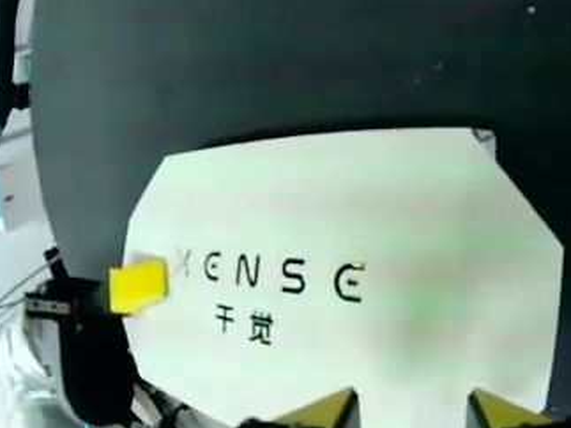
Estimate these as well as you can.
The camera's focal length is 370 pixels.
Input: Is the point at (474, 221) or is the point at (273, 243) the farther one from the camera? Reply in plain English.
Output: Between the point at (474, 221) and the point at (273, 243), the more distant from the lens is the point at (273, 243).
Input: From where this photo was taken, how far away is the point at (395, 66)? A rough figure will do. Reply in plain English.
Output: The z-distance from the camera to the point at (395, 66) is 0.17 metres.
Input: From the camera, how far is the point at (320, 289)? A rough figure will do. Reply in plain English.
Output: The photo places the point at (320, 289) at a depth of 0.17 metres.
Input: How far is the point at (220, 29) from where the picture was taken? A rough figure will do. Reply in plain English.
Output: The distance between the lens and the point at (220, 29) is 0.23 metres.
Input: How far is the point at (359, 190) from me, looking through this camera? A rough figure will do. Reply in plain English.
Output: The distance between the lens and the point at (359, 190) is 0.16 metres.
